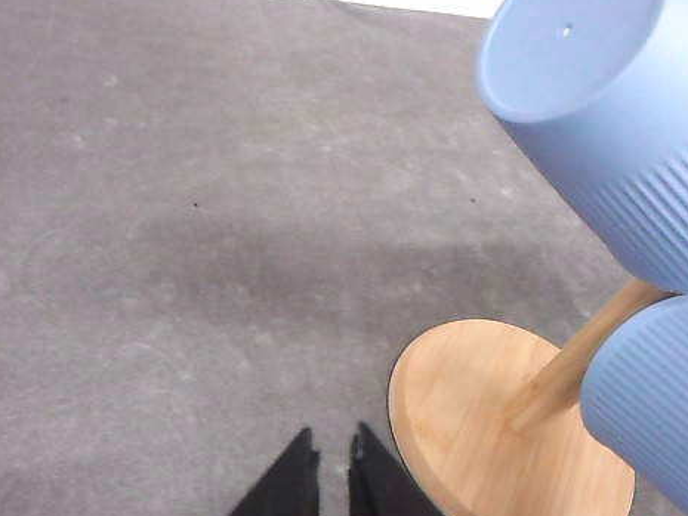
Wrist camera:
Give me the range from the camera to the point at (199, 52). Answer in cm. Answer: 56.6 centimeters.
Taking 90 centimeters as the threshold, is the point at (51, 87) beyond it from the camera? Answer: No.
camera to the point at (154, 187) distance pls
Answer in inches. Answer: 17.5 inches.
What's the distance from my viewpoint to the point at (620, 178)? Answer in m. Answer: 0.209 meters.
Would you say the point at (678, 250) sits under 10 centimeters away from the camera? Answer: No.
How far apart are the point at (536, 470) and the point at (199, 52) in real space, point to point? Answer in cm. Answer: 41.6 centimeters.
